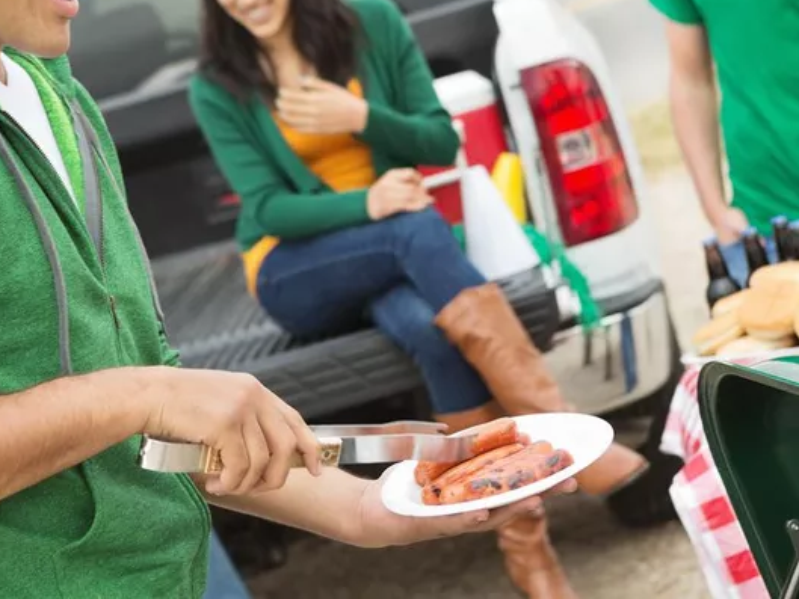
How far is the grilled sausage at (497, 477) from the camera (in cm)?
179.8
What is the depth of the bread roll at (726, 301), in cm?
290.8
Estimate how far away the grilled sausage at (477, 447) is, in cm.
192.4
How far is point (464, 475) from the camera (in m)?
1.882
